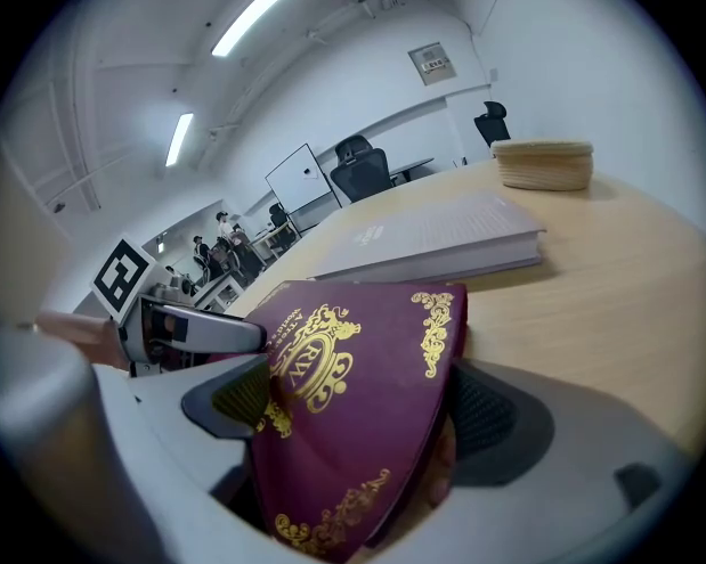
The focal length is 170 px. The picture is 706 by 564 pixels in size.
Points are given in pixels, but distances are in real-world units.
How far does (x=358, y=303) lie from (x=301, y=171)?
3209 mm

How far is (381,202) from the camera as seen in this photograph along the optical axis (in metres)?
0.593

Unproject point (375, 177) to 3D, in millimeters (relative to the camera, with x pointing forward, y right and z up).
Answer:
(1293, 190, 878)

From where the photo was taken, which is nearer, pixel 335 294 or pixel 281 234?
pixel 335 294

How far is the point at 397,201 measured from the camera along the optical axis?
19.99 inches

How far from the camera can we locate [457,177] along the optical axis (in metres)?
0.459

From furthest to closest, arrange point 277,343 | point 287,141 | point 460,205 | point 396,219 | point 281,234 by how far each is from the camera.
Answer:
point 281,234, point 287,141, point 396,219, point 460,205, point 277,343

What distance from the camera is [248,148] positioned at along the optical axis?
261.8cm

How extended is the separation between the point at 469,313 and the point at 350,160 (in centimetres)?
147.8

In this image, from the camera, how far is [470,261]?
0.147 meters

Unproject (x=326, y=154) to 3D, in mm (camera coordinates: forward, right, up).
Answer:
(2430, -442, 2116)

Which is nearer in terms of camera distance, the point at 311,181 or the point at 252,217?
the point at 311,181

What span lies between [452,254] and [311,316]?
14.0cm

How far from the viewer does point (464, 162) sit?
1.797 metres

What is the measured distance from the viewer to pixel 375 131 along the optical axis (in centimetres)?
201.6

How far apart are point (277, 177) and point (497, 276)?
3.616 meters

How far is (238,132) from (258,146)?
0.621 m

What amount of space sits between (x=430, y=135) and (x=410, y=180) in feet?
2.543

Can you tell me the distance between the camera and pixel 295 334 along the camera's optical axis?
0.132 m

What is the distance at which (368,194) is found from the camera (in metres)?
1.421

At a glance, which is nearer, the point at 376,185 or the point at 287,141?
the point at 376,185

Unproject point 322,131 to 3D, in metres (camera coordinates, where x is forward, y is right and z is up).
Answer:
(2.150, -0.494, 2.367)

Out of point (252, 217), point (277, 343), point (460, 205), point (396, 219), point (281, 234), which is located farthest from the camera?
point (252, 217)
